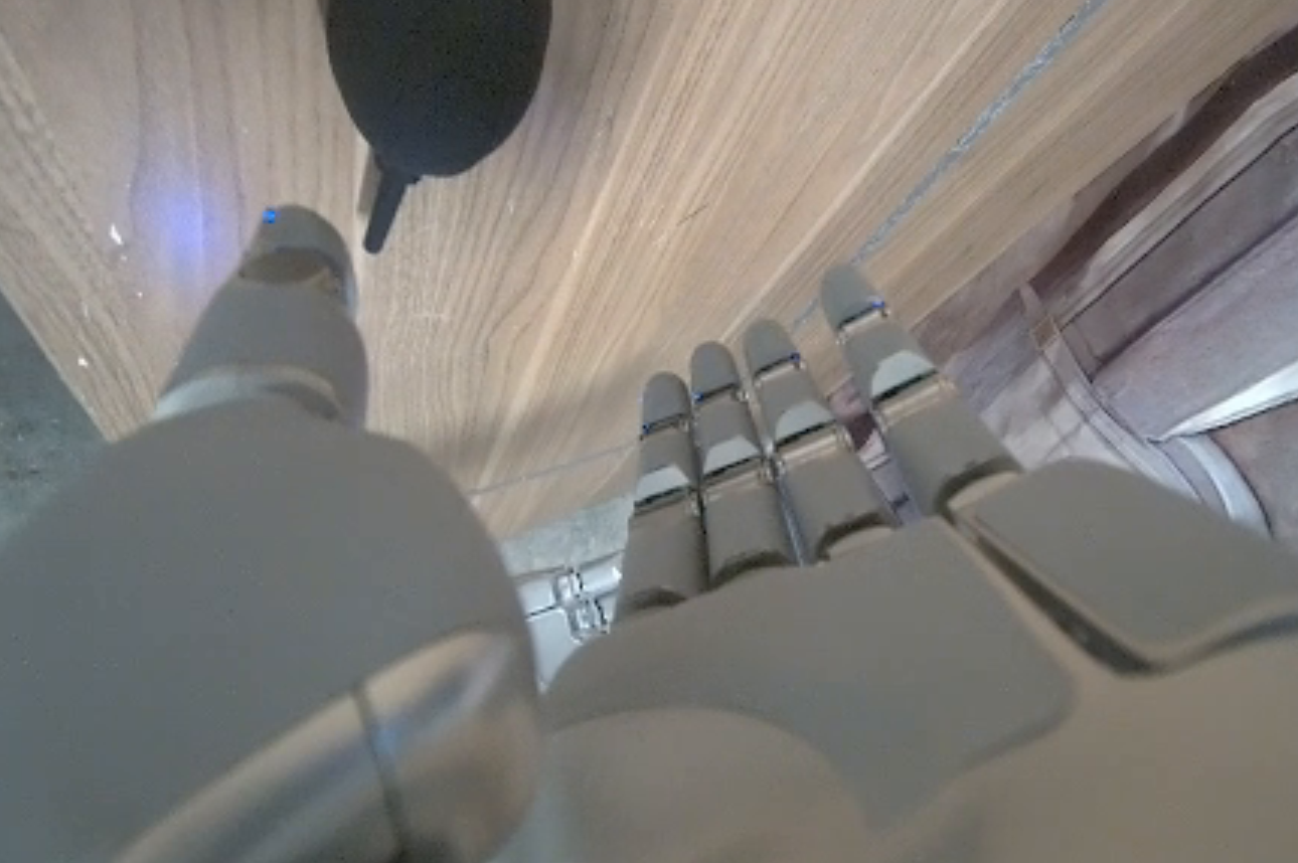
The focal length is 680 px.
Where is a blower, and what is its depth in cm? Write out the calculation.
Pixel: (442, 19)
Opposite edges: (332, 67), (547, 33)
Size in pixels = √((547 − 332)² + (67 − 33)²) = 218 px
Real size ≈ 5.4 cm
Distance from the camera = focal length × real size / size in pixels = 680 × 5.4 / 218 = 16.8 cm
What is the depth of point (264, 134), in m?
0.214
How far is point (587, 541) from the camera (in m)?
0.888
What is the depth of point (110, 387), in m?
0.287
